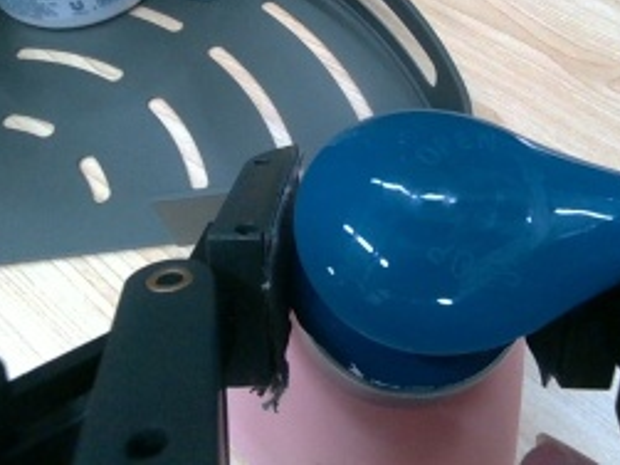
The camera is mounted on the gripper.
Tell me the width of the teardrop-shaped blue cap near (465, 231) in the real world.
4.4 centimetres.

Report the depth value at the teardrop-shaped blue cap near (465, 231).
6.9 centimetres.

